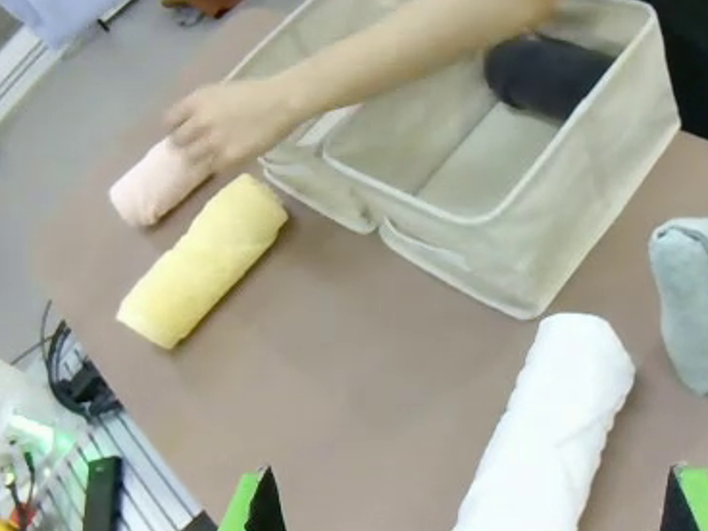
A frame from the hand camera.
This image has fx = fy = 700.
Estimate depth: pixel [235, 24].
Answer:
1193mm
Are the camera and pixel [418, 49] separated by more than 400mm? Yes or no?
Answer:
yes
Is pixel [570, 428] farther from the camera than pixel [24, 172], or is it the other way around?
Answer:
pixel [24, 172]
In this picture, how far from the camera is pixel [453, 95]?
Answer:
733mm
